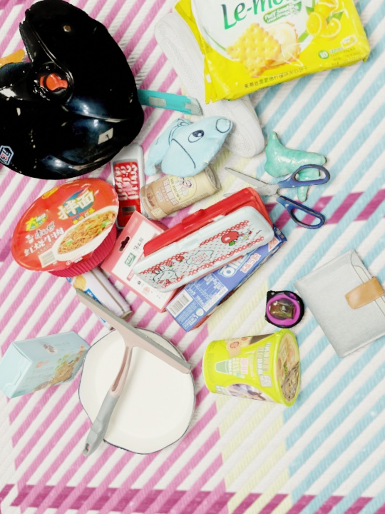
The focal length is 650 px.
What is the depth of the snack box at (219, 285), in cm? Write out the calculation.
Opposite edges: (176, 322), (275, 226)
Real size ~ 20.9 cm
Size in the image = sqrt((275 - 176)**2 + (322 - 226)**2) = 138 px
Depth = focal length * real size / size in the image = 650 * 20.9 / 138 = 98.4 cm
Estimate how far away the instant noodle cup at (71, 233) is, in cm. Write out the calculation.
Opposite edges: (13, 232), (116, 231)
Real size ~ 16.5 cm
Size in the image = sqrt((116 - 13)**2 + (232 - 231)**2) = 103 px
Depth = focal length * real size / size in the image = 650 * 16.5 / 103 = 104.1 cm
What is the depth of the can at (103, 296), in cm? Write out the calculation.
Opposite edges: (67, 277), (129, 318)
Real size ~ 12.2 cm
Size in the image = sqrt((129 - 67)**2 + (318 - 277)**2) = 74 px
Depth = focal length * real size / size in the image = 650 * 12.2 / 74 = 107.2 cm
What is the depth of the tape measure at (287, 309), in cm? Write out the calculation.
Opposite edges: (265, 309), (304, 309)
Real size ~ 5.9 cm
Size in the image = 304 - 265 = 39 px
Depth = focal length * real size / size in the image = 650 * 5.9 / 39 = 98.3 cm
